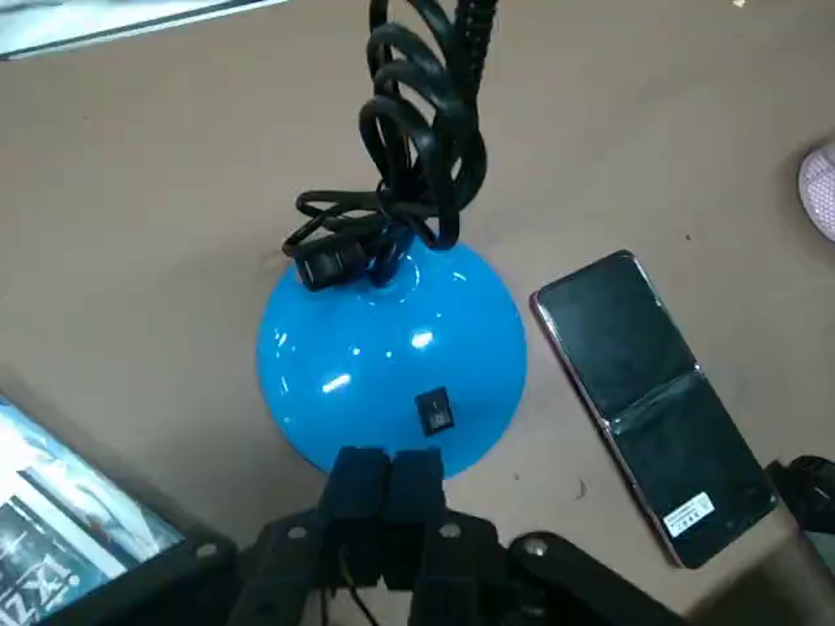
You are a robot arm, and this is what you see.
If I tell a helper to swap the small black switch at <433, 412> with the dark phone at <652, 406>, in which direction would they carry the small black switch at <433, 412> across the image, left or right? -> right
If the dark phone at <652, 406> had been mistakenly moved to exactly where the small black switch at <433, 412> is, which way would it need to go back in the image, right or left? -> right
